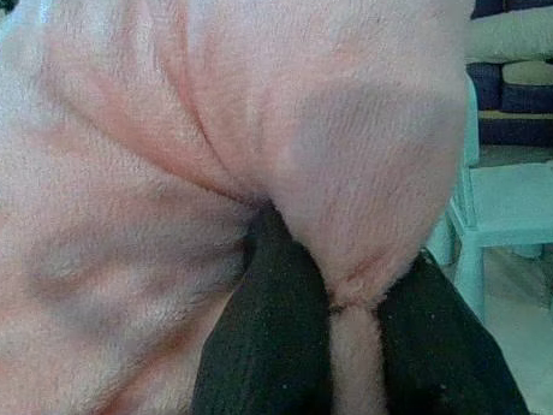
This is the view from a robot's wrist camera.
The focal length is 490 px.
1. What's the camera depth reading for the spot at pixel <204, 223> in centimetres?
9.7 centimeters from the camera.
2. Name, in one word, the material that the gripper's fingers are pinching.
Fabric
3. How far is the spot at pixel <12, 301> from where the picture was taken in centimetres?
Around 8.9 centimeters.
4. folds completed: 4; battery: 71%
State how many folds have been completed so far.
4 folds have been completed so far.
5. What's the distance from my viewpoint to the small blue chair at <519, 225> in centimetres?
I'd say 99.6 centimeters.
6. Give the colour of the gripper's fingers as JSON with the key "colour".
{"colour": "black"}
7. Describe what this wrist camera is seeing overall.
Two dark gripper fingers are pinching a fold of soft, pink, fuzzy fabric that fills most of the view. Behind it on the right is part of a pale blue-green chair, with a stack of dark and light cushion-like shapes above it.
